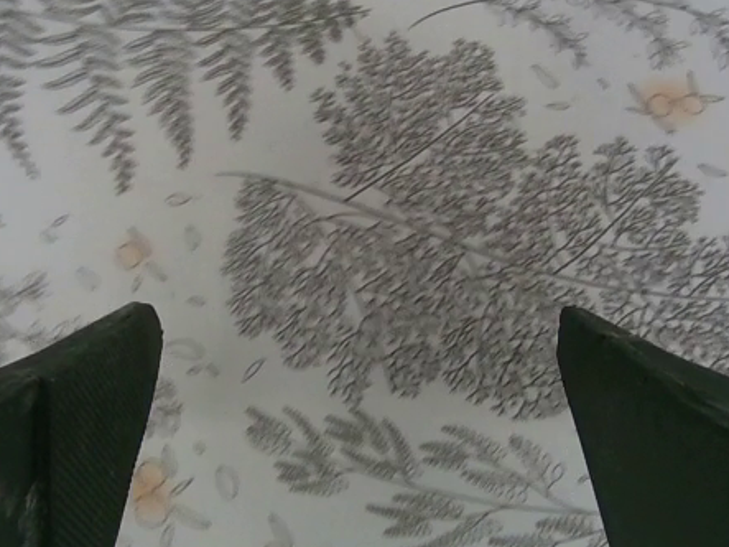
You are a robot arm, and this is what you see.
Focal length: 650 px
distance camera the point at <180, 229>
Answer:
The point at <180, 229> sits about 188 mm away.
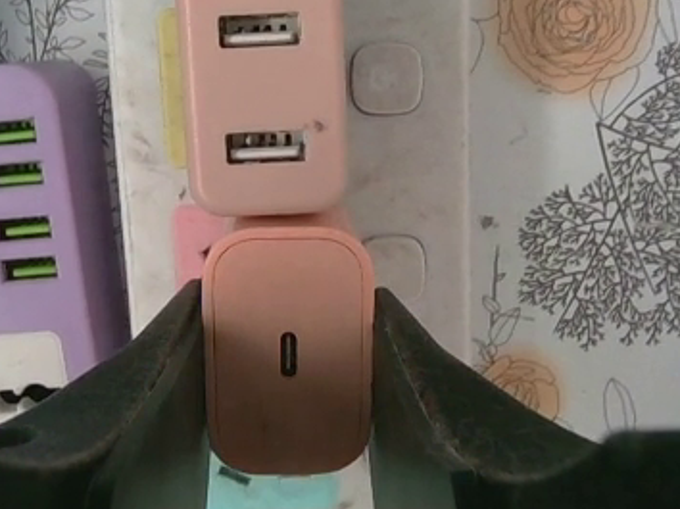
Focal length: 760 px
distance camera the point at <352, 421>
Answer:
The point at <352, 421> sits about 129 mm away.
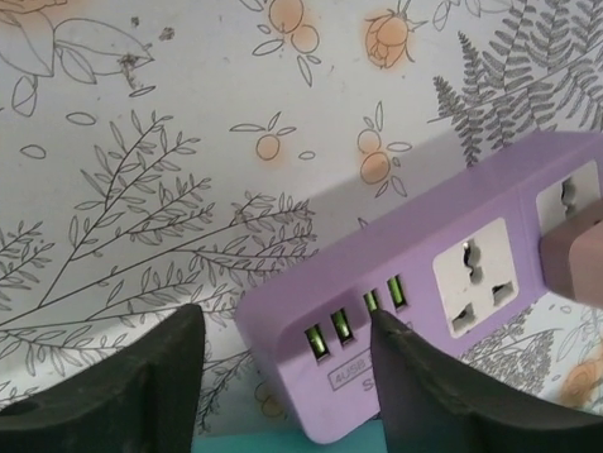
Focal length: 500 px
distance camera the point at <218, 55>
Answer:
The point at <218, 55> sits about 152 mm away.
